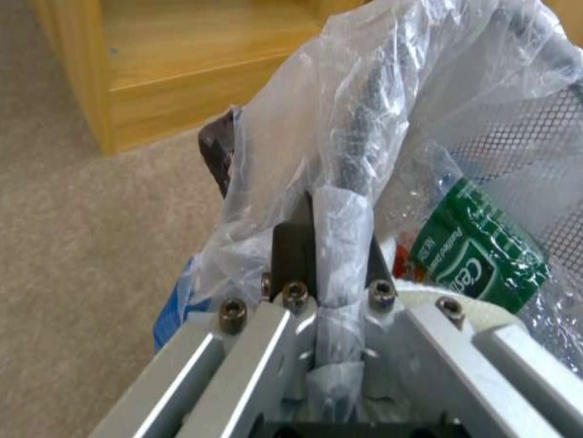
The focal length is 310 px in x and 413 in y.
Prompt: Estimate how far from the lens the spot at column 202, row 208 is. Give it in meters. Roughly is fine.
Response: 0.50 meters

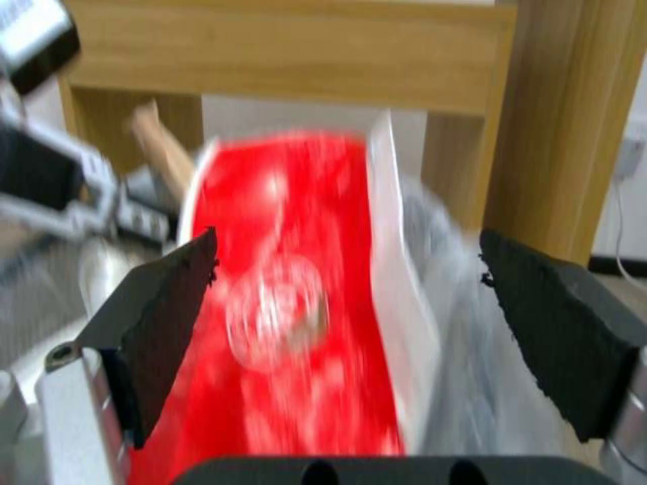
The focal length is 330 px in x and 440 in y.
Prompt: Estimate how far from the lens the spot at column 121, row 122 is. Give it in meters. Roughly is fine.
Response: 0.51 meters

